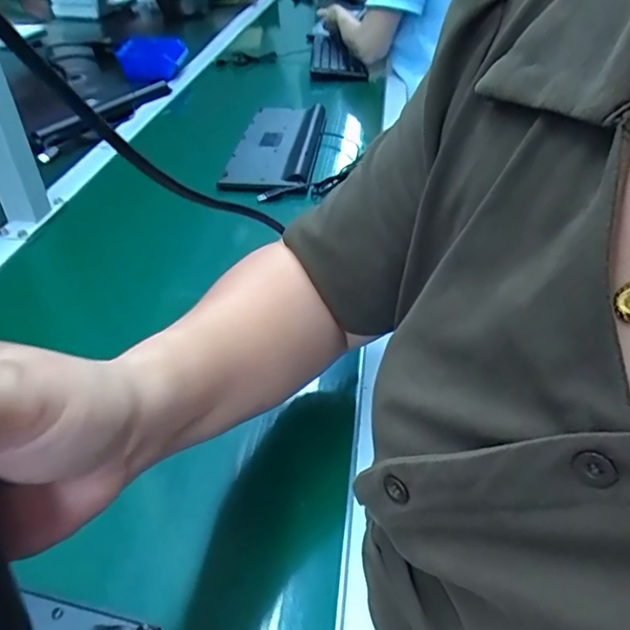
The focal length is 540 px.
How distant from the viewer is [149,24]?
158.7cm

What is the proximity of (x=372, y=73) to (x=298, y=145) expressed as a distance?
0.450 m

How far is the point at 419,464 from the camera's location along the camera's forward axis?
0.720ft

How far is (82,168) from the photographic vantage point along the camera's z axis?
2.543 ft

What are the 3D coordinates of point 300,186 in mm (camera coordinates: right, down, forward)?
(-20, -177, 745)

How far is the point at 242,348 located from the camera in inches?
11.97

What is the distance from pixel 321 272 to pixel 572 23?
184 mm

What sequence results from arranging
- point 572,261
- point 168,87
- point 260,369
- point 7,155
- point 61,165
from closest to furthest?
point 572,261, point 260,369, point 7,155, point 61,165, point 168,87

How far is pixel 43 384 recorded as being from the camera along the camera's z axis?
0.170 meters

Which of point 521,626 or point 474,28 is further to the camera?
point 474,28

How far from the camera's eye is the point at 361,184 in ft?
1.032

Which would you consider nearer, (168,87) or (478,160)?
(478,160)

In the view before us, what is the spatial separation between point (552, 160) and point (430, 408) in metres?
0.113

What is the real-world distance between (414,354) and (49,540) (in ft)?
0.550

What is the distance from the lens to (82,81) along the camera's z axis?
1133 millimetres

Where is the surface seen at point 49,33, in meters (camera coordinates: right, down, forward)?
(-0.634, -0.672, 1.296)

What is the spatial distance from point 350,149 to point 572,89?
1055 mm

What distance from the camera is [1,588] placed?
17.9 cm

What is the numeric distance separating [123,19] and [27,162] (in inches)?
40.18

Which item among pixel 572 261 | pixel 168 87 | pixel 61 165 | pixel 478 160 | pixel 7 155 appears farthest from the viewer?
pixel 168 87

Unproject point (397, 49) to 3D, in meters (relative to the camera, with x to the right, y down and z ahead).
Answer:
(0.166, -0.533, 1.087)

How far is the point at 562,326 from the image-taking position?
181 millimetres

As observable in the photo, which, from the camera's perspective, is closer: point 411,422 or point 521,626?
point 521,626
